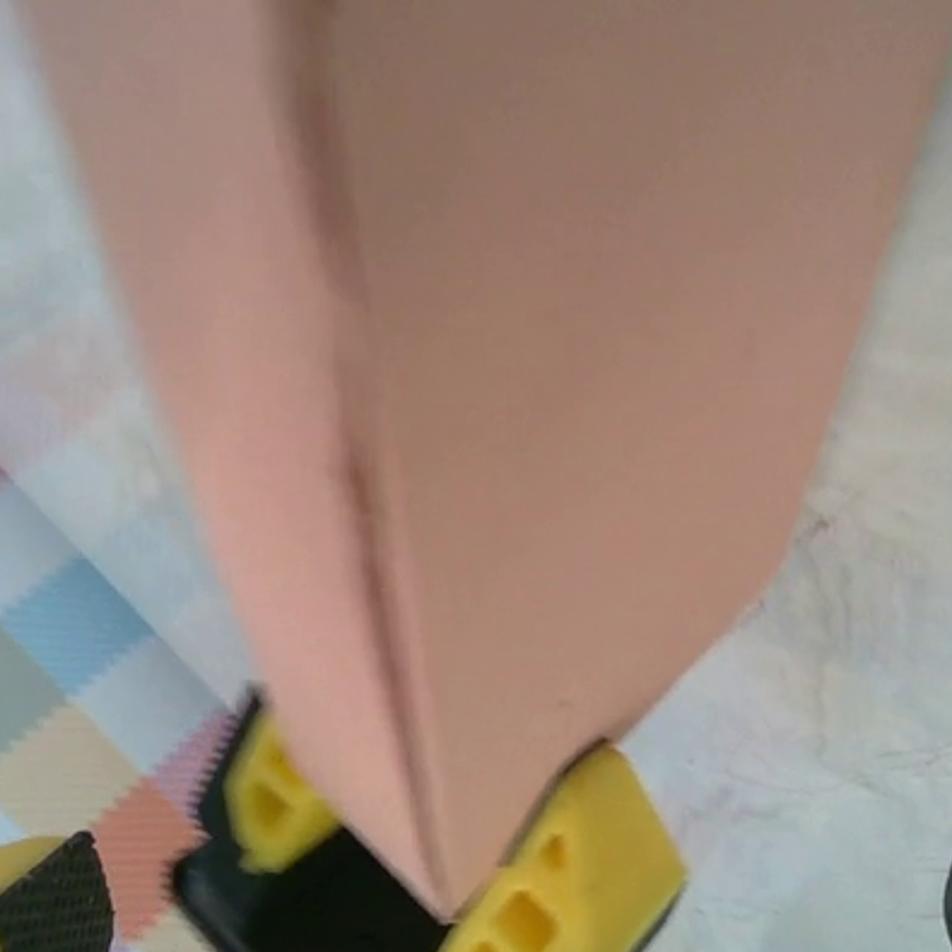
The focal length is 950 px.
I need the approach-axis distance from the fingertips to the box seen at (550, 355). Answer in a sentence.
To be level with the box seen at (550, 355), the gripper must still advance 1.3cm.
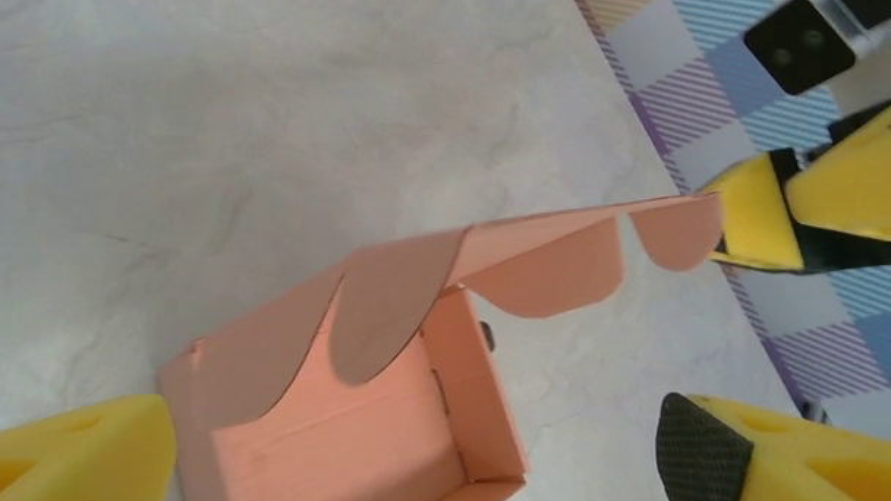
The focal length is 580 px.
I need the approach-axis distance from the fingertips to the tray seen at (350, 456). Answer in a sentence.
To be level with the tray seen at (350, 456), the gripper must still advance 12.6cm.
